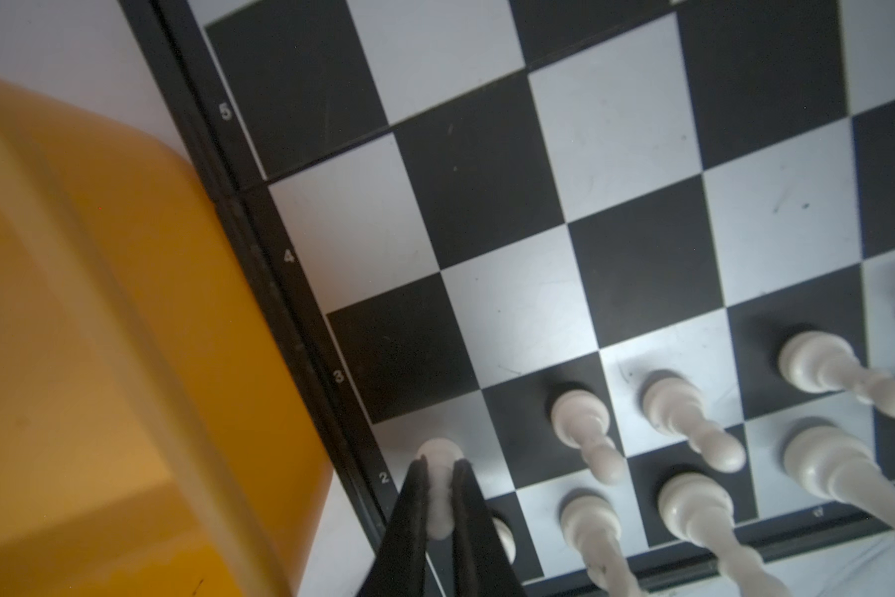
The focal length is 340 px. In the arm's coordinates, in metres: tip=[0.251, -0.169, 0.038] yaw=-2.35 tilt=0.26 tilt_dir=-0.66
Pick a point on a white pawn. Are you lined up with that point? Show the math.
White pawn: at (672, 405)
Spot straight below the gripper: (438, 459)
Offset right in the image ≈ 0.065 m
Offset up in the image ≈ 0.021 m
Image right, in the arm's axes = (cos(yaw), sin(yaw)) = (cos(-2.35), sin(-2.35)) = (-0.703, -0.711)
Image up, in the arm's axes = (-sin(yaw), cos(yaw)) = (0.711, -0.703)
Move = offset right · image right + offset up · image up = 0.065 · (-0.703, -0.711) + 0.021 · (0.711, -0.703) = (-0.031, -0.061) m
Target = tip + move = (0.251, -0.169) + (-0.031, -0.061) = (0.220, -0.230) m
Distance to move = √((-0.031)² + (-0.061)²) = 0.068 m
Lined up (within 0.02 m)? 0.068 ≥ 0.02, so no
